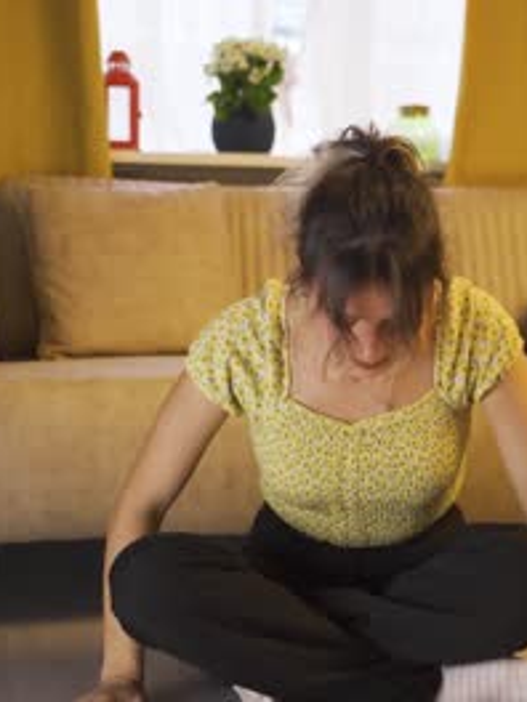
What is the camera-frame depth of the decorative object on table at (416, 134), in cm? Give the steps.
Edge pixels: (405, 104), (431, 170)
Actual span parallel to the image plane ≈ 17.3 cm
Span in the image = sqrt((431 - 405)^2 + (170 - 104)^2) = 71 px
Focal length ≈ 1290 px
Distance from the camera = focal length * actual span / span in the image = 1290 * 17.3 / 71 = 314.3 cm
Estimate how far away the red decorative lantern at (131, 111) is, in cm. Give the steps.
Edge pixels: (119, 50), (126, 150)
Actual span parallel to the image plane ≈ 23.2 cm
Span in the image = sqrt((126 - 119)^2 + (150 - 50)^2) = 100 px
Distance from the camera = focal length * actual span / span in the image = 1290 * 23.2 / 100 = 299.3 cm
